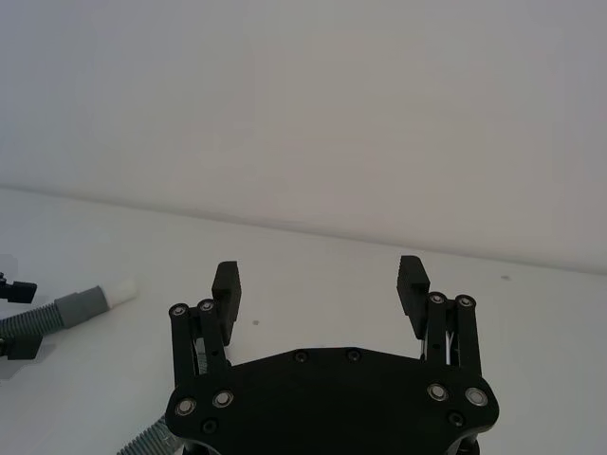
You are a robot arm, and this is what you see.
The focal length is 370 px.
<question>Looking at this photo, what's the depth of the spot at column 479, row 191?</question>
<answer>approx. 40.6 centimetres</answer>
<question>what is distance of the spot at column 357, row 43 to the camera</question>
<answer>approx. 35.9 centimetres</answer>
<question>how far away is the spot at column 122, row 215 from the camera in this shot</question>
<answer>approx. 50.6 centimetres</answer>
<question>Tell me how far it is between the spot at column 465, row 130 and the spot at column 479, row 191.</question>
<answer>approx. 7.3 centimetres</answer>
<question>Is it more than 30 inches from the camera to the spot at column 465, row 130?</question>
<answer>no</answer>
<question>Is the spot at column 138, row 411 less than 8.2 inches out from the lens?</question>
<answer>no</answer>
